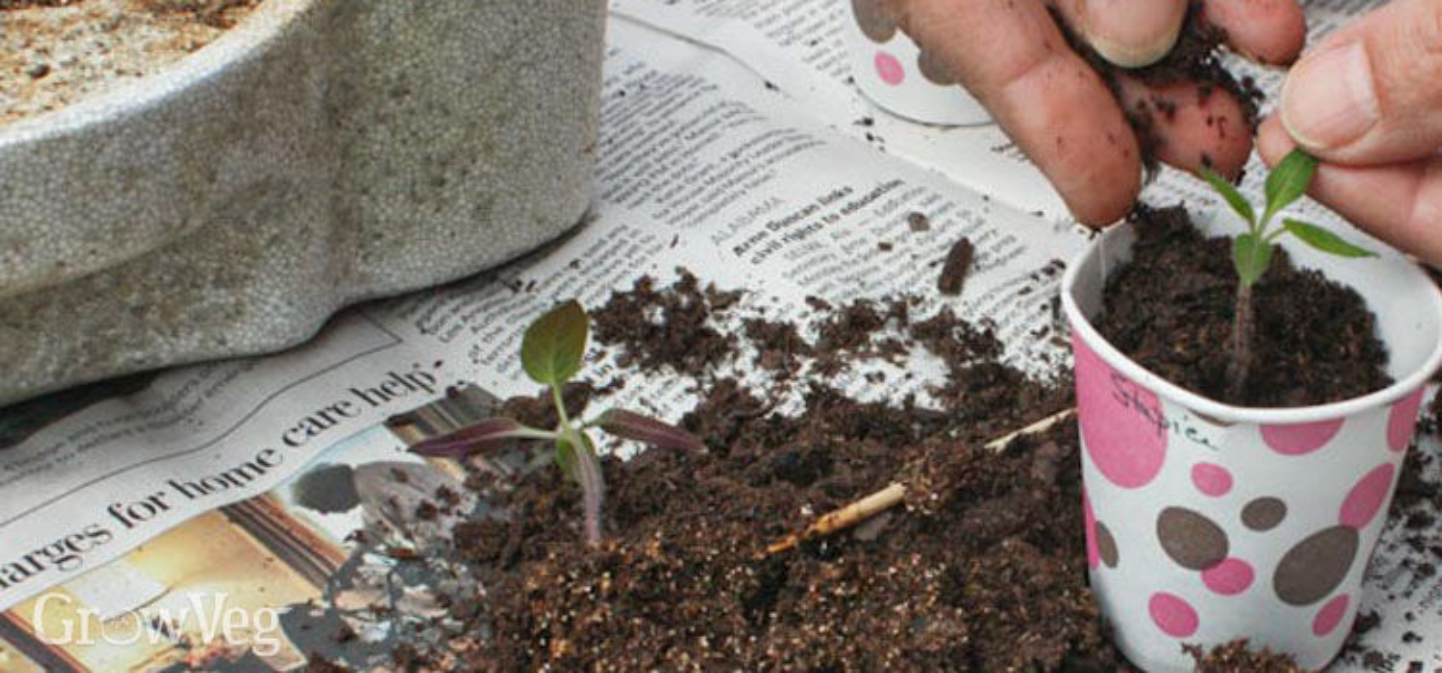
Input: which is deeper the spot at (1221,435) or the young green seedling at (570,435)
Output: The young green seedling at (570,435).
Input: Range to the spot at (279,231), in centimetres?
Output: 50.3 cm.
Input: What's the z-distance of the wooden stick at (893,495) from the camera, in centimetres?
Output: 46.6 cm.
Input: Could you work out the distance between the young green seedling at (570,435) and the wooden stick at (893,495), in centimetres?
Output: 6.0 cm.
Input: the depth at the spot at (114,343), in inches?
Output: 19.8 in.
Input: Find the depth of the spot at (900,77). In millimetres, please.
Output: 590 mm.
